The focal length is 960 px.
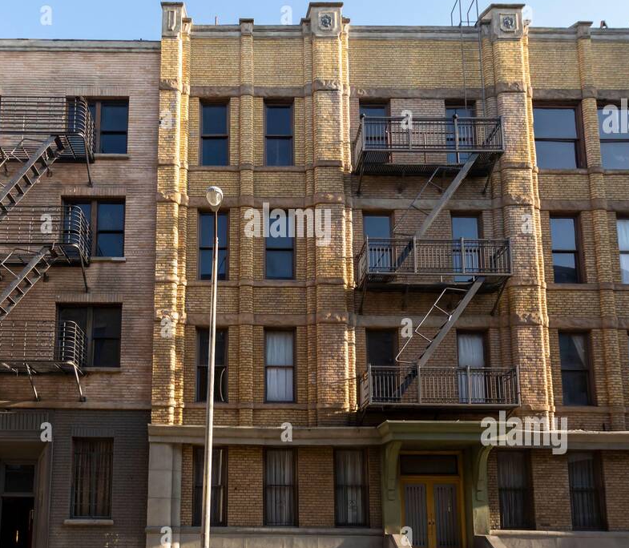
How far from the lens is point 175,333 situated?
25.1 m

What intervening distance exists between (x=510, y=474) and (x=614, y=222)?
25.2ft

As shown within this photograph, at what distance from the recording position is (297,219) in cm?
2651

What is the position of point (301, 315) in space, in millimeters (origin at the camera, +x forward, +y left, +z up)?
(25813, 349, -1113)

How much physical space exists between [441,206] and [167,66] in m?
8.63

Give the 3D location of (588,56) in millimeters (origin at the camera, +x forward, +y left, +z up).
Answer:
(27876, -7946, 6314)

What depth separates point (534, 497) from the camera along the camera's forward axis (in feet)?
82.2

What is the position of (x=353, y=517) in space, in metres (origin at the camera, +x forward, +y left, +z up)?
(24.85, -1.01, -6.31)

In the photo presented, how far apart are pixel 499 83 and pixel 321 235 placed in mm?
6776

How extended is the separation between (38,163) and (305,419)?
1013 cm

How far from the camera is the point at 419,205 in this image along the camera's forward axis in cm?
2665

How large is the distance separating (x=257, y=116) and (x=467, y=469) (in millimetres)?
11199

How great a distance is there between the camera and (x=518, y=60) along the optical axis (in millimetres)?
27475

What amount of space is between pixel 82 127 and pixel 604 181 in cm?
1485

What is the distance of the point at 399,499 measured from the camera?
24300 mm

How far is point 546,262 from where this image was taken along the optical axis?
26.8 m

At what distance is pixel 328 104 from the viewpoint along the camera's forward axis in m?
26.8

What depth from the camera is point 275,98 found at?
27.3 meters
